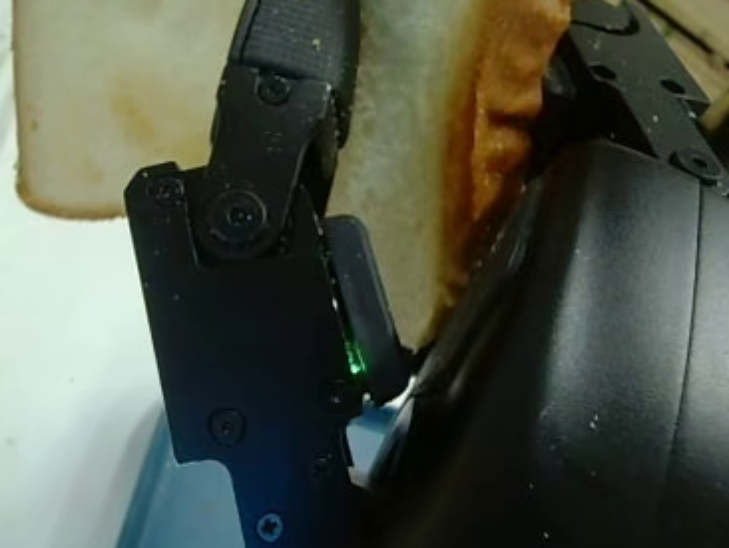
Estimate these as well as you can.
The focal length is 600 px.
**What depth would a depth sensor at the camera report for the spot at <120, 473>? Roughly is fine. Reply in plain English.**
That's 21 cm.

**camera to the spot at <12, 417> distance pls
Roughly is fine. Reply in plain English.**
20 cm from the camera.

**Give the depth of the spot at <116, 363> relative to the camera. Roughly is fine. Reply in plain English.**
It's 23 cm away.

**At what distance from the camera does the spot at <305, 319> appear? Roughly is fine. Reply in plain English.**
That's 8 cm.

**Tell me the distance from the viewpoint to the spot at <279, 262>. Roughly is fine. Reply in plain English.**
The spot at <279, 262> sits about 8 cm away.

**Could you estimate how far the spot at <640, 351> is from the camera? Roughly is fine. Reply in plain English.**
About 6 cm.

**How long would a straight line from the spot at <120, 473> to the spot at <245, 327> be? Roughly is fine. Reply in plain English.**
The distance is about 16 cm.

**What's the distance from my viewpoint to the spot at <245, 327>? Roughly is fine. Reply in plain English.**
It's roughly 7 cm from the lens.

